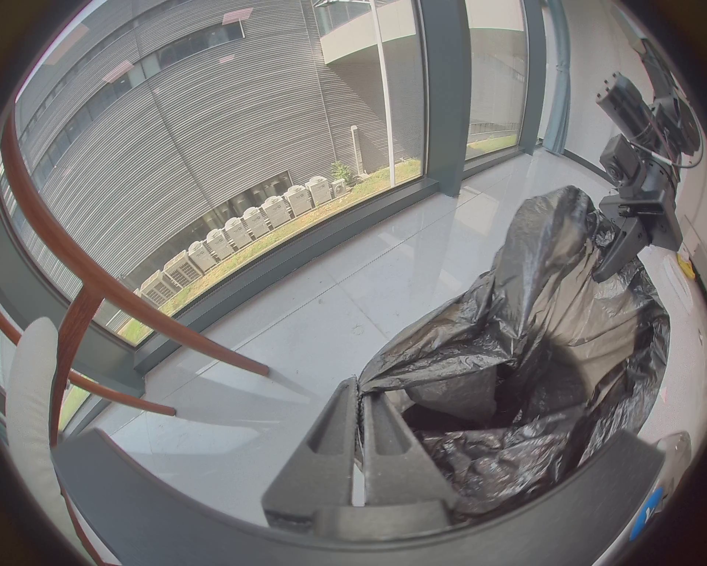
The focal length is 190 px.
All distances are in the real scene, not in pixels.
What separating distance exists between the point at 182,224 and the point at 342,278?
478mm

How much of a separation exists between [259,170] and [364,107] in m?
0.389

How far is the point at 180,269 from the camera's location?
0.448m

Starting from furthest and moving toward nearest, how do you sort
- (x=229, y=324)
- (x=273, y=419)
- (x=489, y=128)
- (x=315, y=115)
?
(x=489, y=128)
(x=229, y=324)
(x=315, y=115)
(x=273, y=419)

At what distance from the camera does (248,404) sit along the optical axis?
0.368 meters

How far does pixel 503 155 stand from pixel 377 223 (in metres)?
1.259

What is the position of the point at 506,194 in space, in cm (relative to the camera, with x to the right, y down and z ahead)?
(76.7, -44.7, 74.8)

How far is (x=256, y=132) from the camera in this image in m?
0.376

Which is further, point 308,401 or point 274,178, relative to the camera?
point 274,178

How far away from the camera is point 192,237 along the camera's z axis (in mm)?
428

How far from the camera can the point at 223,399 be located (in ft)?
1.240

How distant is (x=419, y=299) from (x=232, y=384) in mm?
527

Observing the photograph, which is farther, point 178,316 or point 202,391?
point 178,316

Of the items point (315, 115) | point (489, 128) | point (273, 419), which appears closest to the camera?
point (273, 419)

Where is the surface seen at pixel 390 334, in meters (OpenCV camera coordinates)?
(0.086, 0.118, 0.435)

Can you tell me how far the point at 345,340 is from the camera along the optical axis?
1.446 feet

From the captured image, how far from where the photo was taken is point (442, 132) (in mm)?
598

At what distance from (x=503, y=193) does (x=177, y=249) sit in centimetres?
134.9

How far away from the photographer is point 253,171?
1.424 feet

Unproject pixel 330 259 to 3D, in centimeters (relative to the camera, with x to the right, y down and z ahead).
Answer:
(-7.4, -7.6, 61.5)

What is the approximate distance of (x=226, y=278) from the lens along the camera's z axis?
0.553 metres

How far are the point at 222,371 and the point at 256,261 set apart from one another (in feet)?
1.146
